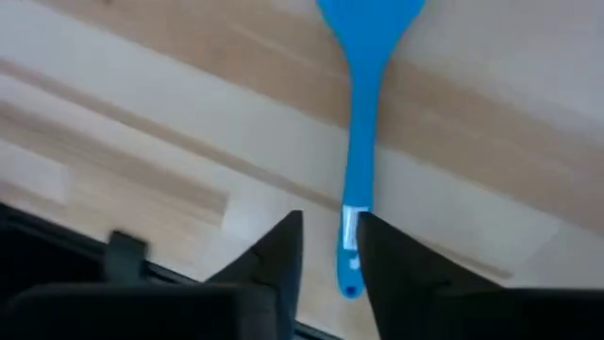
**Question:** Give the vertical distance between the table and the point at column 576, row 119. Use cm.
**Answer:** approximately 0.0 centimeters

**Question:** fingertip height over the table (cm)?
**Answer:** approximately 4.7 centimeters

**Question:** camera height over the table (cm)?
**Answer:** approximately 13.5 centimeters

